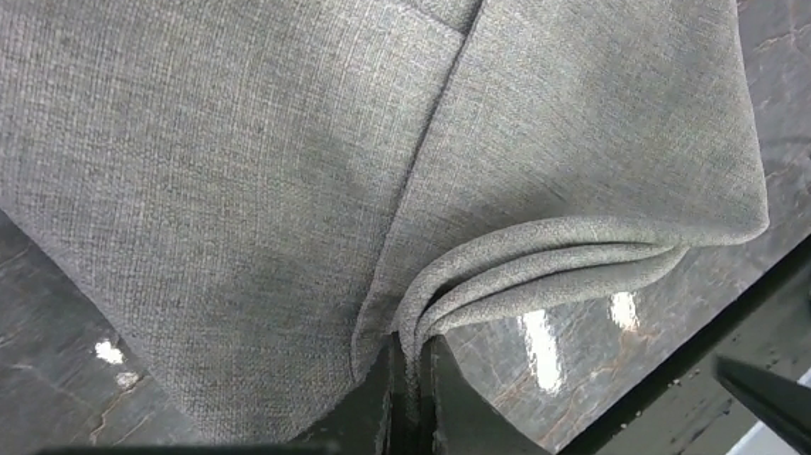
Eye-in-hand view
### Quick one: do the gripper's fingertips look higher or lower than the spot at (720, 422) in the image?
higher

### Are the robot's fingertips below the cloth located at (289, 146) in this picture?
yes

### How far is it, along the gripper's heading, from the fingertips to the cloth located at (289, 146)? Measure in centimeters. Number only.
3.9

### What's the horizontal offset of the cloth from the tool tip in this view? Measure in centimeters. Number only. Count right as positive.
-3.3

